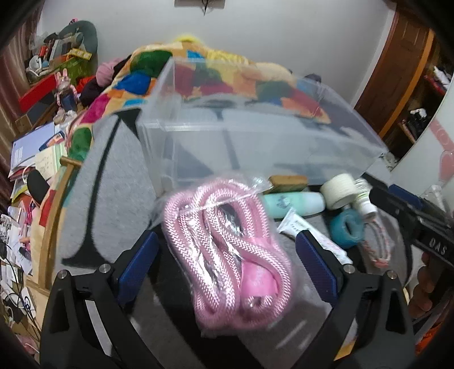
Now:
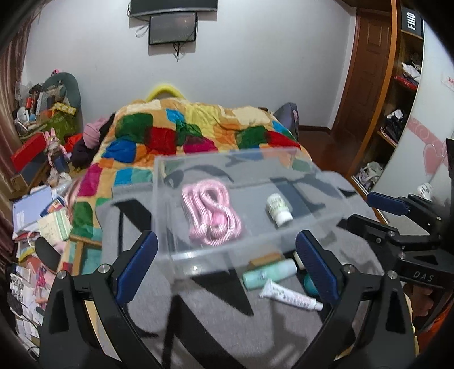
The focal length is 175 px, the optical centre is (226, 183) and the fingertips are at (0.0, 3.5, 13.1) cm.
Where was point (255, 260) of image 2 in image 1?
[276, 177]
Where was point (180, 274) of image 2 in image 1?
[173, 175]
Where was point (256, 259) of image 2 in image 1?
[277, 176]
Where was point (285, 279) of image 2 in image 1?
[309, 216]
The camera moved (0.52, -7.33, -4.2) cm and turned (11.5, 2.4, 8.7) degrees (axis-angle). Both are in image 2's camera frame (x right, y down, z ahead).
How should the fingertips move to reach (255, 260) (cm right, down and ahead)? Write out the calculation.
In image 1: (276, 177)
Lens distortion: too large to triangulate
Estimated depth: about 19.3 cm
Right of the camera: about 3.4 cm
Down from the camera: about 9.2 cm
Offset = (right, down, depth) - fingertips = (3.4, 9.2, 19.3) - (0.0, 3.5, 13.1) = (3.4, 5.7, 6.2) cm
Between the fingers? no
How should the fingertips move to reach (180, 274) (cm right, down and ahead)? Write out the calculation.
In image 1: (173, 175)
Lens distortion: too large to triangulate
Estimated depth: about 17.1 cm
Right of the camera: about -5.1 cm
Down from the camera: about 10.2 cm
Offset = (right, down, depth) - fingertips = (-5.1, 10.2, 17.1) - (0.0, 3.5, 13.1) = (-5.1, 6.7, 4.0) cm
Between the fingers? no
